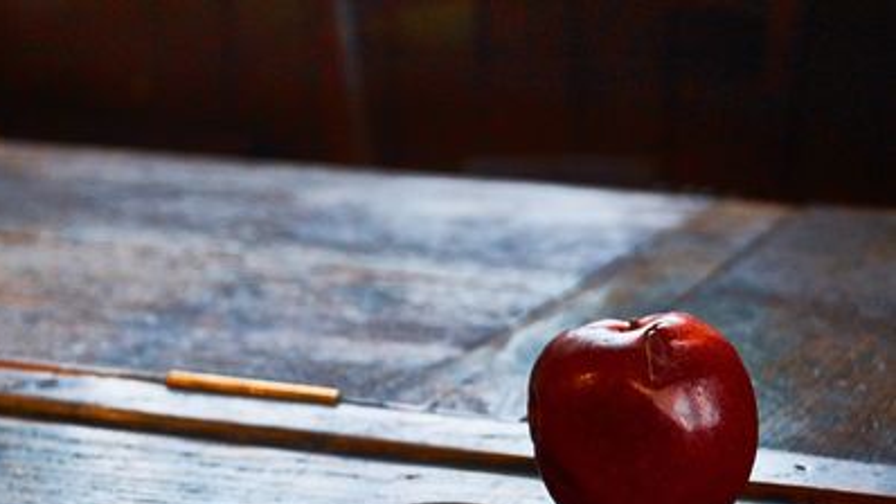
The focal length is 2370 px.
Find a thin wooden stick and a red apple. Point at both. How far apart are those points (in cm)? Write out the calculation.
Thin wooden stick: pixel (251, 388), depth ≈ 89.0 cm
Red apple: pixel (644, 428), depth ≈ 70.4 cm
Difference in the image plane ≈ 12.4 cm
Depth difference = 89.0 - 70.4 = 18.6 cm
Total distance = √(difference in the image plane² + depth difference²) = √(12.4² + 18.6²) = 22.4 cm
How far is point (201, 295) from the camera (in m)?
1.037
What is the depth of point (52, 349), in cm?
95.5
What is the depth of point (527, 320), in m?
0.981
